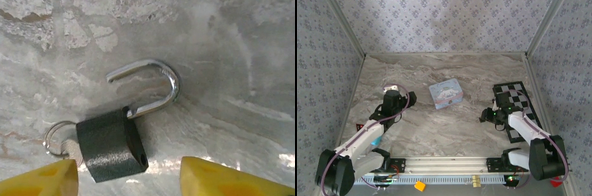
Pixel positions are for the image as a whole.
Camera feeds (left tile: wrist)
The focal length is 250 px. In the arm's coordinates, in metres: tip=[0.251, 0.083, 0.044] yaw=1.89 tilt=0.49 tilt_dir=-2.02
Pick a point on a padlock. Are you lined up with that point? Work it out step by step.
Padlock: pixel (110, 143)
Spot straight below the gripper: (152, 140)
Offset right in the image ≈ -0.016 m
Offset up in the image ≈ 0.002 m
Image right, in the arm's axes = (cos(yaw), sin(yaw)) = (cos(1.89), sin(1.89)) = (-0.314, 0.949)
Image up, in the arm's axes = (-sin(yaw), cos(yaw)) = (-0.949, -0.314)
Move = offset right × image right + offset up × image up = -0.016 × (-0.314, 0.949) + 0.002 × (-0.949, -0.314) = (0.003, -0.016) m
New position = tip + move = (0.251, 0.083) + (0.003, -0.016) = (0.254, 0.067) m
Distance to move = √(0.003² + (-0.016)²) = 0.016 m
Lined up (within 0.02 m)? 0.016 < 0.02, so yes
